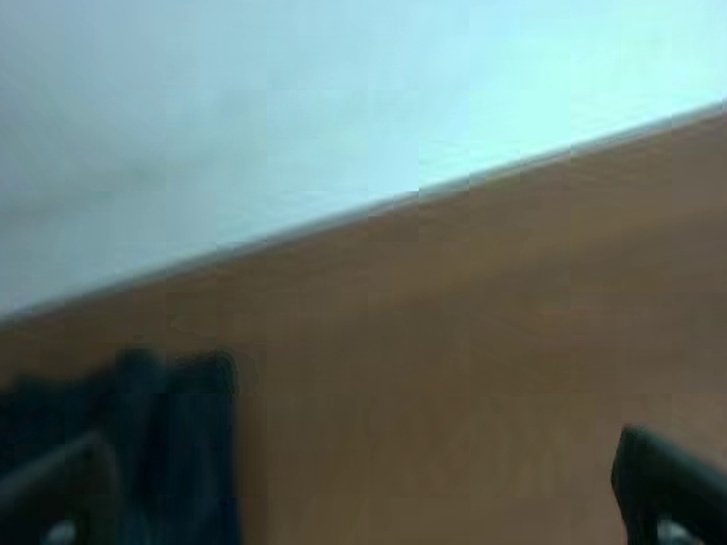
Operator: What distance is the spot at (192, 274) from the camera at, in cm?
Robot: Looks like 62.4 cm.
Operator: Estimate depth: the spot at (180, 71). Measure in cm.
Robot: I'd estimate 48.0 cm.
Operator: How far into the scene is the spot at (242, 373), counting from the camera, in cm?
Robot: Its depth is about 51.0 cm.
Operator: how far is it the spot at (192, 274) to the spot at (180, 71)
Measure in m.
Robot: Best guess: 0.241 m.
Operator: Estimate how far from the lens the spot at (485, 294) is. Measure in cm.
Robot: The depth is 51.7 cm.
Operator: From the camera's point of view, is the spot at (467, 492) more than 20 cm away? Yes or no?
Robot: yes
